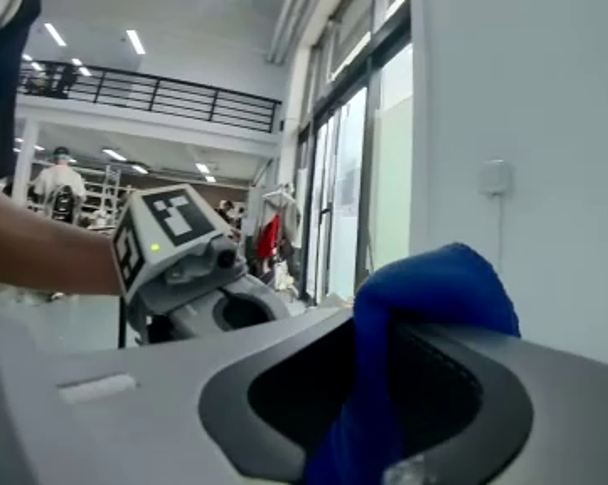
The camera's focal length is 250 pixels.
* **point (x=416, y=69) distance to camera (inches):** 31.7
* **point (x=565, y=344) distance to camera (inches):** 14.5
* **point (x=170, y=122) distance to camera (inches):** 189.8
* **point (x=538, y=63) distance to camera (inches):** 14.0
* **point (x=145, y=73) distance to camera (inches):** 172.7
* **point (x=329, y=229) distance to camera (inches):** 101.4
